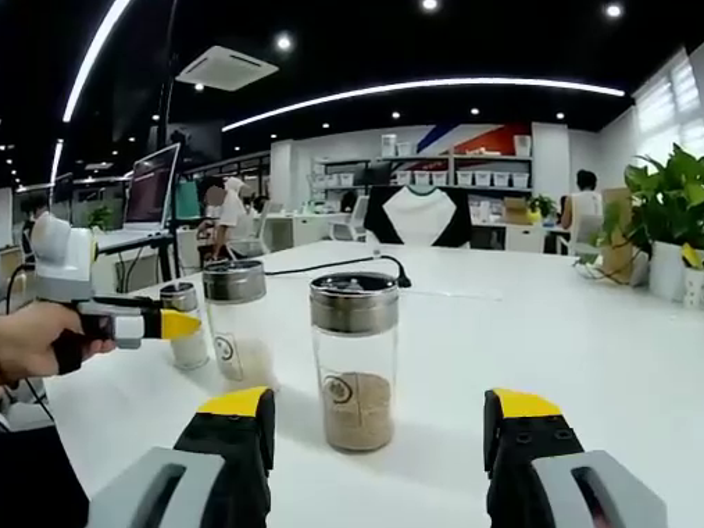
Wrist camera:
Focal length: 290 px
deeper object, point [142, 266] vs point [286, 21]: point [286, 21]
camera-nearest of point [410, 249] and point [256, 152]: point [410, 249]
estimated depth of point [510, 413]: 0.08 m
